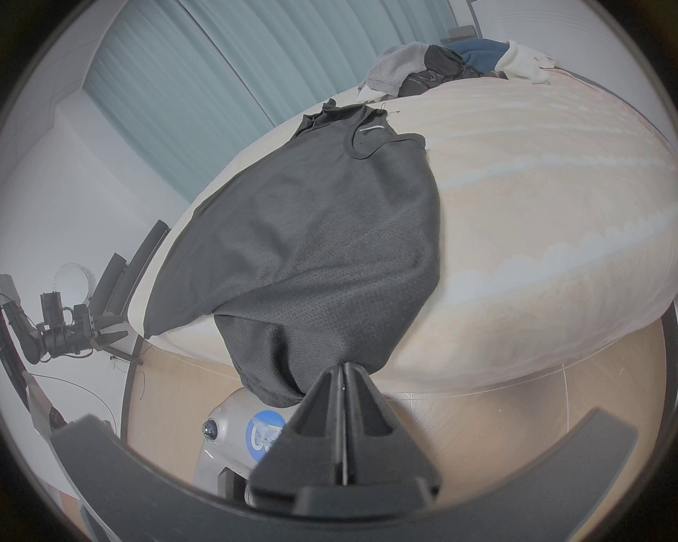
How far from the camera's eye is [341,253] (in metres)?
0.112

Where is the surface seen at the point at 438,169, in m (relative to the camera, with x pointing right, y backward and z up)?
(0.079, -0.123, 0.080)

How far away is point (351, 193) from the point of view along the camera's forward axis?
14.8 cm

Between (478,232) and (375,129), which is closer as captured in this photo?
(478,232)

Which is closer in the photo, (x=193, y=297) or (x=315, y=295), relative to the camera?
(x=315, y=295)

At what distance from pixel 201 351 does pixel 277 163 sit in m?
0.361

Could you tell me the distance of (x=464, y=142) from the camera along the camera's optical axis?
12.7 centimetres

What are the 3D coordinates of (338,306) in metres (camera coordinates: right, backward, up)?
(0.000, -0.087, -0.017)

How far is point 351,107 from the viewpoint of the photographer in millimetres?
298

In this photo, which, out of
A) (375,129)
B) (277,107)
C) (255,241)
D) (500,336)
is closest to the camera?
(500,336)

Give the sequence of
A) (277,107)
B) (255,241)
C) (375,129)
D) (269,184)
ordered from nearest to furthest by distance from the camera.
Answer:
(255,241)
(375,129)
(269,184)
(277,107)

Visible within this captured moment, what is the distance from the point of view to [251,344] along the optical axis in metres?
0.116

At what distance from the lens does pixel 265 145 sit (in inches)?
23.85

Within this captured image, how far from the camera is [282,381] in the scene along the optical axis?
109 mm

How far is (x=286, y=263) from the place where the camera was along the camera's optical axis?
0.438 feet

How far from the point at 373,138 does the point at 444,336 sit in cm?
22.6

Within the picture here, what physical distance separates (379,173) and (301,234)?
3.35 inches

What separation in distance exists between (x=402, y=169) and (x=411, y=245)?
0.075 m

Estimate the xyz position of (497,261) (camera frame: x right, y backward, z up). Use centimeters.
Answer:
(7.9, -7.4, 0.5)

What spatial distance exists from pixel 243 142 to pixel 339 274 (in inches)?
79.07

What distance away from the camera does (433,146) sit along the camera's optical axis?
0.143 metres

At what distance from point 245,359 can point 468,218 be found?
0.572 ft

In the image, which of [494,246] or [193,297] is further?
[193,297]
